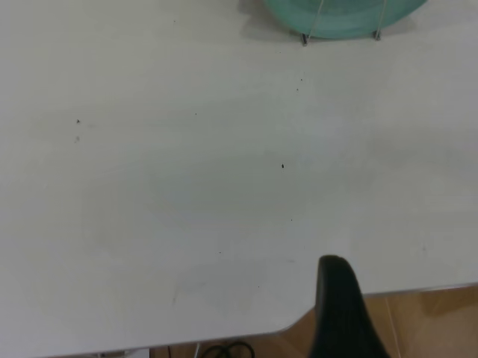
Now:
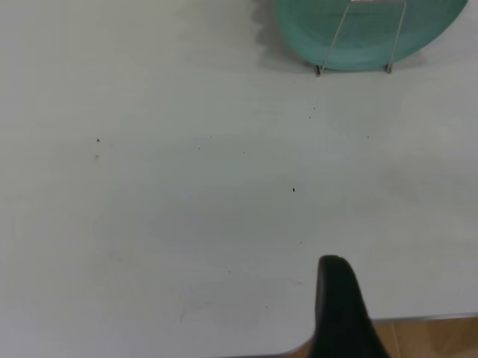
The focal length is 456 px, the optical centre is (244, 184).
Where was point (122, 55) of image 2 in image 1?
[99, 28]
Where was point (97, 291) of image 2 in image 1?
[86, 277]
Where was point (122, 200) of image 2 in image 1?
[107, 182]
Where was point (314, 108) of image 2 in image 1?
[301, 79]
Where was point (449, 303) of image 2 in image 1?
[440, 274]
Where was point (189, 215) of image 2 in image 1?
[177, 196]
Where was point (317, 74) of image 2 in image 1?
[304, 44]
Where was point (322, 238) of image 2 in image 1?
[312, 214]
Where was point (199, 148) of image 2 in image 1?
[184, 126]
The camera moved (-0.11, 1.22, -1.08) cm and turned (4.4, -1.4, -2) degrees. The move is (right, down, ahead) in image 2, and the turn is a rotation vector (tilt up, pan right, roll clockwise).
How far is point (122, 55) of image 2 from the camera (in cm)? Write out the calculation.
Match in image 1: (99, 28)
Lens distortion: small
With the camera's turn undone = (99, 28) rotated by (-4.4, 1.4, 2) degrees = (119, 63)
Shift in y = 63 − 55 = 8 px, too small to triangulate
Depth by eye ≈ 55.0 cm
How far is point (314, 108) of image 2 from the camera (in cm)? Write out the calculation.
Match in image 1: (301, 79)
Lens distortion: small
With the camera's turn undone = (301, 79) rotated by (-4.4, 1.4, 2) degrees = (314, 117)
Shift in y = 117 − 108 = 9 px, too small to triangulate
Depth by eye ≈ 51.5 cm
